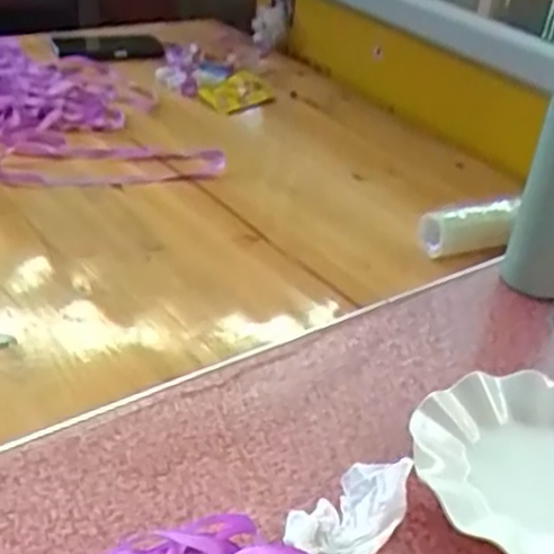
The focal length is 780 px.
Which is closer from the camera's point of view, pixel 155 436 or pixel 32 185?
pixel 155 436

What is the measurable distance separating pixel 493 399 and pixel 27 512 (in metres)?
0.334

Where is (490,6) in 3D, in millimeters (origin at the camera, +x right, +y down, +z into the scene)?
(550, -693, 2061)

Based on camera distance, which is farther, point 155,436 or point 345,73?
point 345,73

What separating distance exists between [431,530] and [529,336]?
0.797ft

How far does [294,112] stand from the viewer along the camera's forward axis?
1073 millimetres

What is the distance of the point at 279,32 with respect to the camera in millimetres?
1242

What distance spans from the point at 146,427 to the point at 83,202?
0.434 metres

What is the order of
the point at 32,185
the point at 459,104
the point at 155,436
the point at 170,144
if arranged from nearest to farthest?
1. the point at 155,436
2. the point at 32,185
3. the point at 170,144
4. the point at 459,104

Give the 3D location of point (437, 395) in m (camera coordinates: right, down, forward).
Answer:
(0.116, 0.086, 0.558)

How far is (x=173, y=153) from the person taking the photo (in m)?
0.971

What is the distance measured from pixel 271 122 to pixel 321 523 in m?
0.719

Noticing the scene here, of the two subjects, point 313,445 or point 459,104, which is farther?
point 459,104

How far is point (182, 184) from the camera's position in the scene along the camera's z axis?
0.926m

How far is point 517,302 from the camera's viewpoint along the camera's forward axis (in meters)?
0.707

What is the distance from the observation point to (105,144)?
3.166 ft

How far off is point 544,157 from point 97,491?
443mm

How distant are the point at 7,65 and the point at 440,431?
794 mm

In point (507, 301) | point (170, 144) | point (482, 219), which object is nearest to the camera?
point (507, 301)

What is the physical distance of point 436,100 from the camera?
115.6 centimetres

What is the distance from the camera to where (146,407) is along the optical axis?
0.565m

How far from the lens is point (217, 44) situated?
1.228 metres

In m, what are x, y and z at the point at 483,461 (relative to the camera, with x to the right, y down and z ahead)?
(0.145, 0.129, 0.535)
